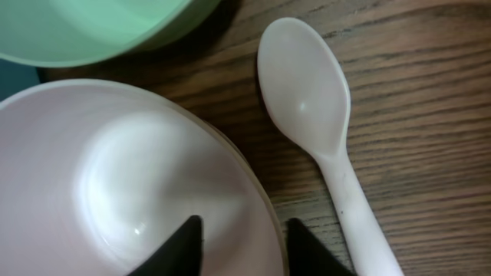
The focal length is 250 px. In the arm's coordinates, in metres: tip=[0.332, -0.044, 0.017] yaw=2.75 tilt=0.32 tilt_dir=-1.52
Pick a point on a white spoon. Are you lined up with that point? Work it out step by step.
White spoon: pixel (302, 80)
Spot straight below the gripper: (249, 207)
Error right in the picture ≈ 0.021 m
Error up in the picture ≈ 0.055 m
Picture right, in the arm's axes = (cos(yaw), sin(yaw)) = (cos(2.75), sin(2.75)) = (-0.924, 0.382)
Picture up, in the arm's axes = (-sin(yaw), cos(yaw)) = (-0.382, -0.924)
Move = error right * picture right + error up * picture up = 0.021 * (-0.924, 0.382) + 0.055 * (-0.382, -0.924) = (-0.040, -0.043) m
Target = tip + move = (0.332, -0.044) + (-0.040, -0.043) = (0.292, -0.087) m
Length of the move = sqrt((-0.040)^2 + (-0.043)^2) = 0.059 m
Lined up (within 0.02 m)? 0.059 >= 0.02, so no
